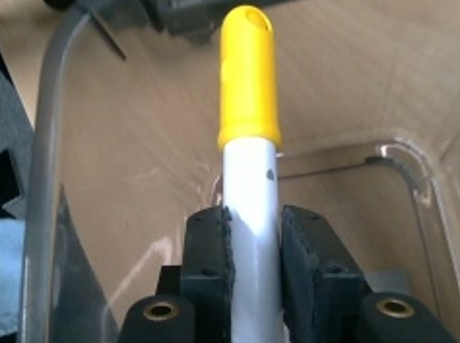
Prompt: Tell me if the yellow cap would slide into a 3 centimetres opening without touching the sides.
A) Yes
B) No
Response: A) Yes

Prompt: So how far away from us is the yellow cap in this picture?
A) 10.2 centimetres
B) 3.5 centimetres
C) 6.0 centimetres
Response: A) 10.2 centimetres

